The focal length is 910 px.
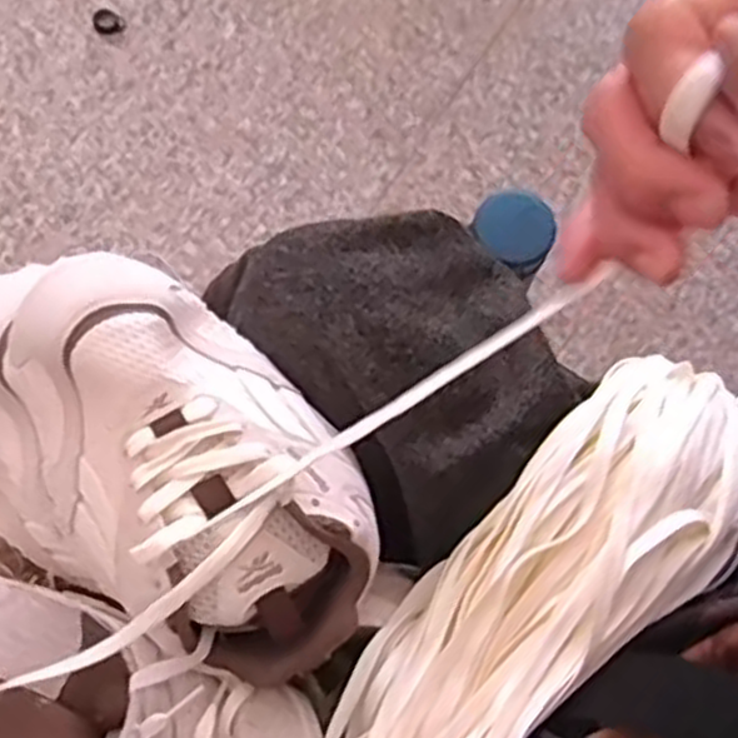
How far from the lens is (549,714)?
386mm

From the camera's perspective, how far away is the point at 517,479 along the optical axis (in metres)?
0.433

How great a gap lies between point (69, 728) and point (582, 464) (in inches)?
11.31

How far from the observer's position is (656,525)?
15.82 inches

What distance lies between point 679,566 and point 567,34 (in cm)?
76.9

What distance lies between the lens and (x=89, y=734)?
17.46 inches

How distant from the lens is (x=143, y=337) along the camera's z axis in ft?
1.299

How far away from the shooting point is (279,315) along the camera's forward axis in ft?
1.458

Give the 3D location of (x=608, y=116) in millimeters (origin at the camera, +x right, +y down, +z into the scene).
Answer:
(63, -65, 257)

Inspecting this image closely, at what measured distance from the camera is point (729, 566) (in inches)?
16.56

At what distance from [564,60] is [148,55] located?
442 mm

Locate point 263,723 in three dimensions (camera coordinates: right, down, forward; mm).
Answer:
(-51, 170, 411)

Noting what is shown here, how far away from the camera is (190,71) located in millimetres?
1008

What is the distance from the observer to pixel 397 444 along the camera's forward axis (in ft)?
1.416

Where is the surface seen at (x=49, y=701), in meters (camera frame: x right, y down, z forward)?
(-0.164, 0.172, 0.440)
